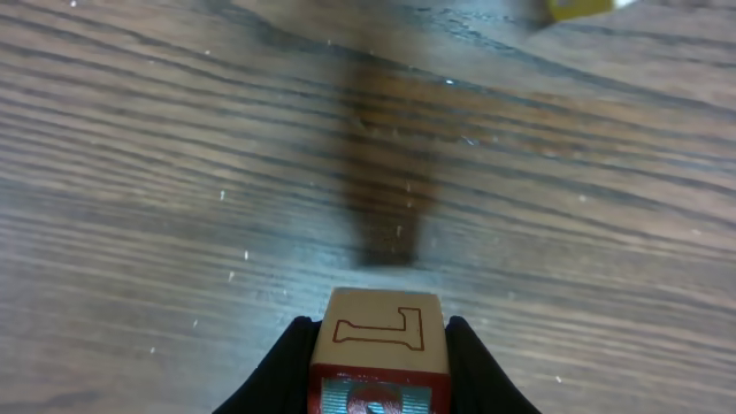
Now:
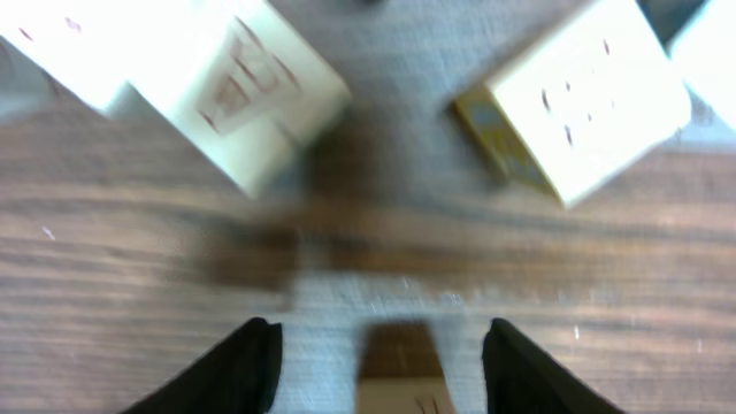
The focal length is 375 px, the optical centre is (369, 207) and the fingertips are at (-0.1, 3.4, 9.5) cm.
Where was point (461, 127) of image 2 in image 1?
out of view
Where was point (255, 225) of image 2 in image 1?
[285, 30]
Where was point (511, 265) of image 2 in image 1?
[534, 116]
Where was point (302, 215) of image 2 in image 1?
[333, 25]
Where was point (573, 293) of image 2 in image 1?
[589, 157]
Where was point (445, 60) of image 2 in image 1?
out of view
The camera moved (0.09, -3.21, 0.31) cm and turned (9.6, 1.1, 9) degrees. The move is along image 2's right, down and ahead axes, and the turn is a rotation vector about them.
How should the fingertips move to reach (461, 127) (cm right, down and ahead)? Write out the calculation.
Same point in image 1: out of view, so can't triangulate
Depth by eye ≈ 10.1 cm
Right of the camera = (x − centre x) × depth ÷ focal length = (461 − 369) × 10.1 ÷ 375 = 2.5 cm
Down from the camera = (y − centre y) × depth ÷ focal length = (127 − 207) × 10.1 ÷ 375 = -2.2 cm
Offset = (right, down, depth) − fingertips = (2.5, -2.2, 10.1) − (-0.1, 3.4, 9.5) = (2.6, -5.6, 0.6) cm
Between the fingers? no
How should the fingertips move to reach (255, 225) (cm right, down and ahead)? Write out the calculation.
Same point in image 1: (285, 30)
Lens distortion: small
Corrected for the turn = (285, 30) rotated by (-9.6, -1.1, -9) degrees = (262, 116)
Parallax in y = 116 − 225 = -109 px
Pixels from centre = 116 − 207 = -91 px
Depth = (focal length × move down − pixels from centre × move ahead) ÷ parallax = (375 × (-3.21) − (-91) × 0.31) ÷ (-109) = (-1203.75 − (-28.21)) ÷ (-109) = -1175.54 ÷ (-109) = 10.8 cm
Right of the camera = (x − centre x) × depth ÷ focal length = (255 − 369) × 10.8 ÷ 375 = -3.3 cm
Down from the camera = (y − centre y) × depth ÷ focal length = (225 − 207) × 10.8 ÷ 375 = 0.5 cm
Offset = (right, down, depth) − fingertips = (-3.3, 0.5, 10.8) − (-0.1, 3.4, 9.5) = (-3.2, -2.9, 1.3) cm
Between the fingers? no
